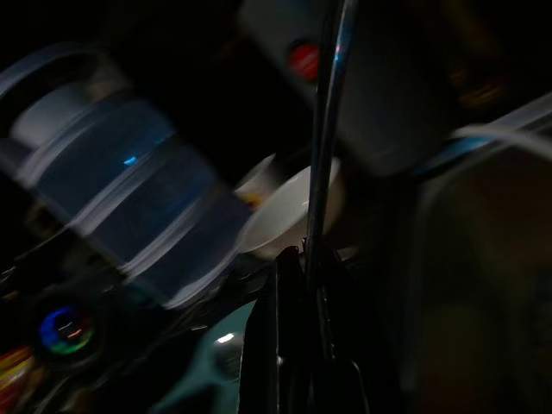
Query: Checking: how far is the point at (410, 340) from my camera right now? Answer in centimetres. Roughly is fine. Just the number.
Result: 25
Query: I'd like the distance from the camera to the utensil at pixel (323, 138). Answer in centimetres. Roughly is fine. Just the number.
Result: 7
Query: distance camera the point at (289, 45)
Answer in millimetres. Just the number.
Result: 355
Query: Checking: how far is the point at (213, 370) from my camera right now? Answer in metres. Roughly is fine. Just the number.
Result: 0.32
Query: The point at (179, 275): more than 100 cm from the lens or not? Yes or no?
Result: No.
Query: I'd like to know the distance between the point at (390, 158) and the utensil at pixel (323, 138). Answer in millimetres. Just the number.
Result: 342
